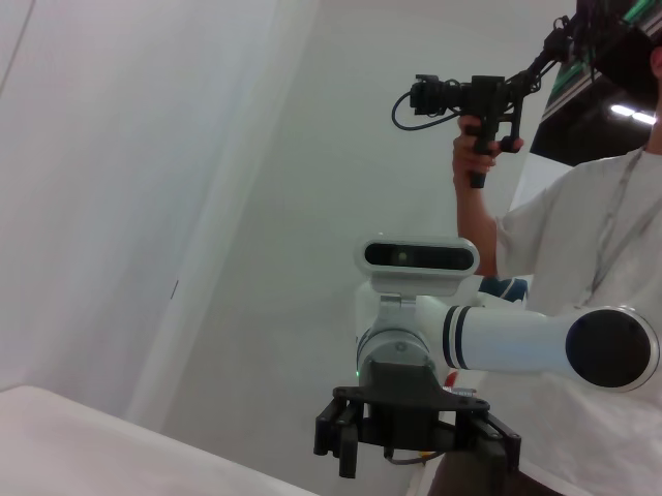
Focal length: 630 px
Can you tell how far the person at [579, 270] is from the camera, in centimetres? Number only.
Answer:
95
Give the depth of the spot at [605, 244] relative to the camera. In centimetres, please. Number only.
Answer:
93
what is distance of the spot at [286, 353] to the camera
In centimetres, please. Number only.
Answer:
162
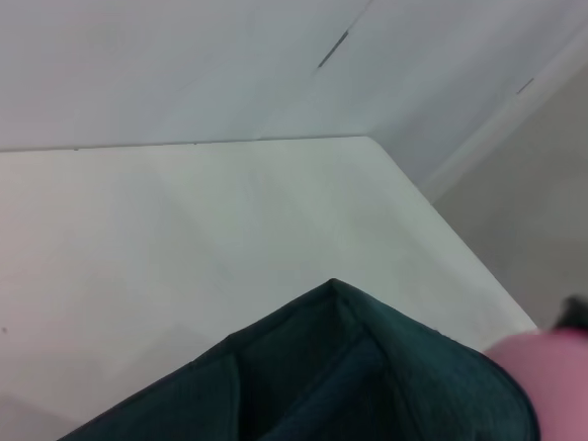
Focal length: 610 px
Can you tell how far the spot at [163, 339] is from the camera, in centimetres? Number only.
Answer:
41
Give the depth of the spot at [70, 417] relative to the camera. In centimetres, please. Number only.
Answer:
33
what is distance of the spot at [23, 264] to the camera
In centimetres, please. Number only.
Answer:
38
